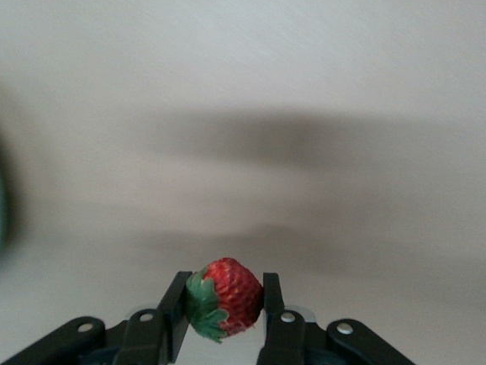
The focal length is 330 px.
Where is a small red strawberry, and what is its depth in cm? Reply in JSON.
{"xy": [224, 300], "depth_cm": 13.3}
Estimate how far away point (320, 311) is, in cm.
22.8
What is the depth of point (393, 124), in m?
0.19
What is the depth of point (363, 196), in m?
0.20
